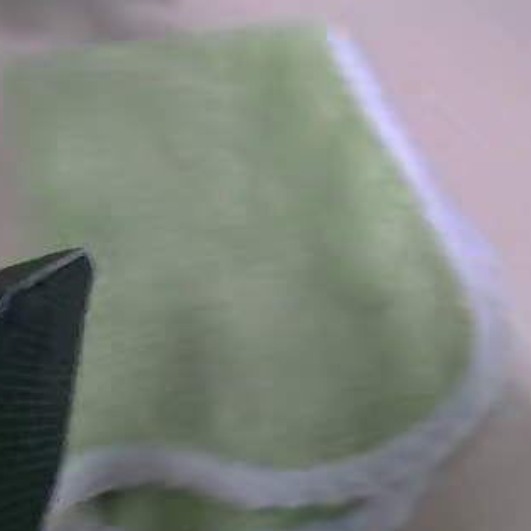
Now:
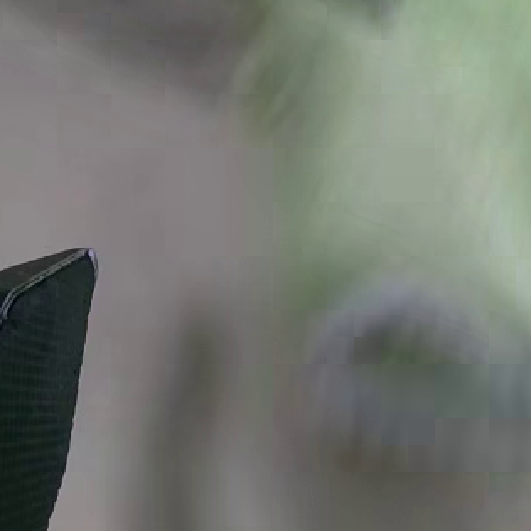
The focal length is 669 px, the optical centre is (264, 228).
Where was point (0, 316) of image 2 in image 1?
on the gripper
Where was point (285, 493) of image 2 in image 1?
out of view
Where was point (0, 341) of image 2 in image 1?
on the gripper
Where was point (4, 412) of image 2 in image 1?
on the gripper
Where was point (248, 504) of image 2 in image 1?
out of view
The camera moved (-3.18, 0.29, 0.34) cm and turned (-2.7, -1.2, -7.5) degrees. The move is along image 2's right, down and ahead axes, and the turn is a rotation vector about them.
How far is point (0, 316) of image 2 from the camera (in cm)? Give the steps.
Same point in image 1: it moves with the camera, so can't triangulate
Depth: about 7.1 cm
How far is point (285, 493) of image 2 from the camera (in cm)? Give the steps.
Same point in image 1: out of view, so can't triangulate
Depth: about 14.2 cm
